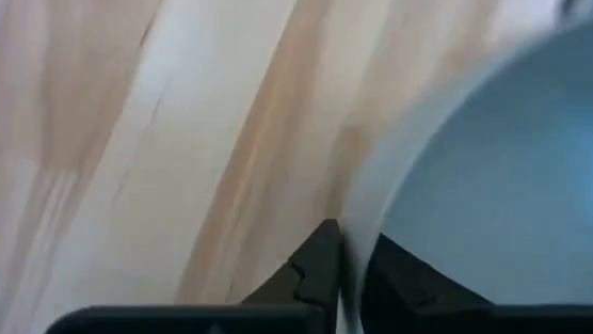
Question: Quick one: the surface at (367, 237) or the surface at (165, 150), which is farther out from the camera?
Answer: The surface at (165, 150).

Question: Quick one: the surface at (399, 272) or the surface at (517, 215), which is farther out from the camera?
Answer: The surface at (517, 215).

Question: Quick one: the surface at (203, 177) or the surface at (26, 82), which is farther out from the camera?
Answer: The surface at (203, 177).

Question: Find the distance between the surface at (202, 216) and the camera.
Answer: 15.7 cm.

Question: Based on this photo, what's the distance between the surface at (517, 215) and the surface at (399, 272)?
Answer: 10.9 cm.

